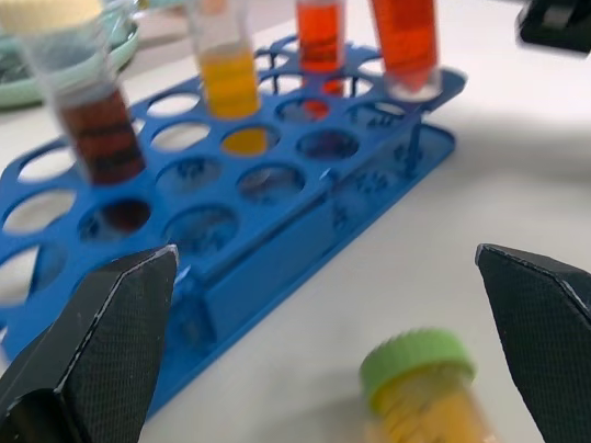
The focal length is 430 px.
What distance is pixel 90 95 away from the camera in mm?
158

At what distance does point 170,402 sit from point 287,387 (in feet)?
0.138

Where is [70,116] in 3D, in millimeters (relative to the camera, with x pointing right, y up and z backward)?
(-84, 39, -159)

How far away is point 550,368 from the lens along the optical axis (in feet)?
0.246

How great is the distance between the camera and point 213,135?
0.205 m

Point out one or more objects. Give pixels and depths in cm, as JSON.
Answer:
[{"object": "red tube", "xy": [319, 25], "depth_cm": 23.9}]

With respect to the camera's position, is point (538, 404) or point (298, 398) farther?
point (298, 398)

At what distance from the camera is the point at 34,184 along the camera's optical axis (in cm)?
18.7

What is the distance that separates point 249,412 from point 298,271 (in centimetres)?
6.0

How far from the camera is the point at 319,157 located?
197mm

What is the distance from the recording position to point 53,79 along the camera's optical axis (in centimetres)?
14.8

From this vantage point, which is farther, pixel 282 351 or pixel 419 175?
pixel 419 175

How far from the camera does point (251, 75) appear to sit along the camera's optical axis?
211 millimetres

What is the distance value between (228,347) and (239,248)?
0.147 feet

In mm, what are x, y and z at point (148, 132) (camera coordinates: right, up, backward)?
(-73, 45, -214)

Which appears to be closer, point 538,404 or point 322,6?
point 538,404

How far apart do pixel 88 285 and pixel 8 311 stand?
0.085 m

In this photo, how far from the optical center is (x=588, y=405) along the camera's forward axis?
66 millimetres
